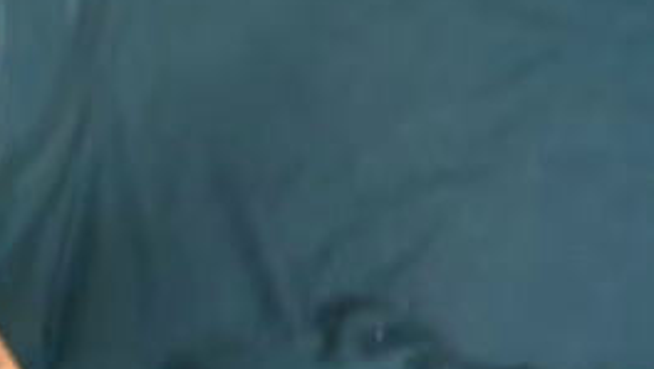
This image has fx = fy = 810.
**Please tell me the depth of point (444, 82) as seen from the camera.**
Point (444, 82) lies at roughly 0.40m from the camera.

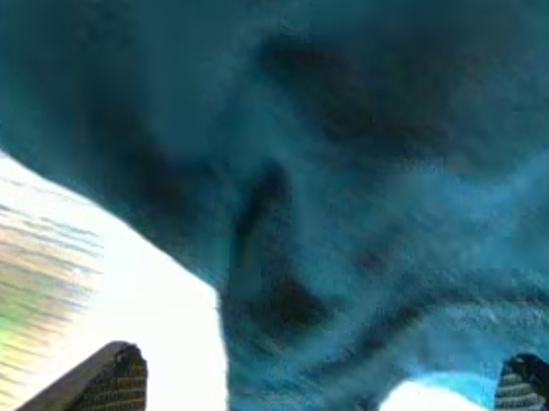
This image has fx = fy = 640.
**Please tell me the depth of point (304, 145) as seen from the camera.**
Point (304, 145) lies at roughly 0.09m from the camera.

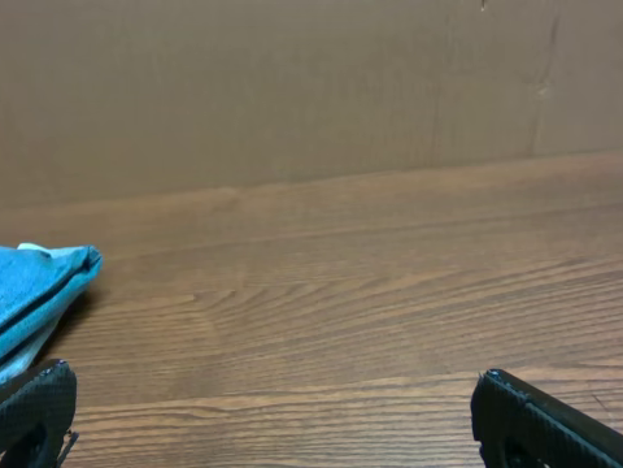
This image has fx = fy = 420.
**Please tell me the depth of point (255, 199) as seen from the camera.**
Point (255, 199) lies at roughly 0.57m from the camera.

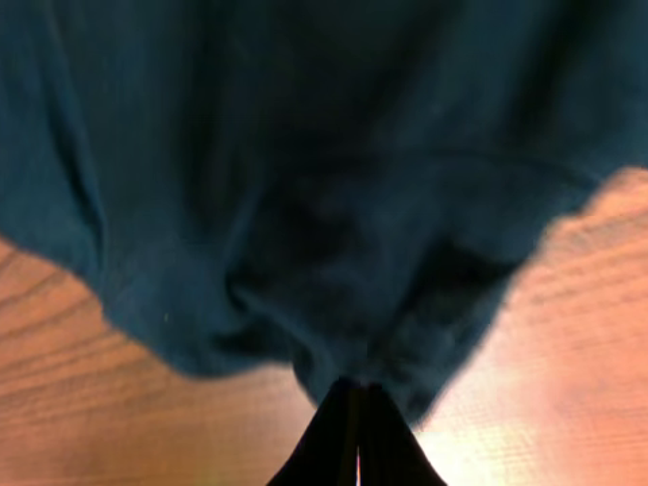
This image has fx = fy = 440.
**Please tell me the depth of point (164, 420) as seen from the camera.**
Point (164, 420) lies at roughly 0.18m from the camera.

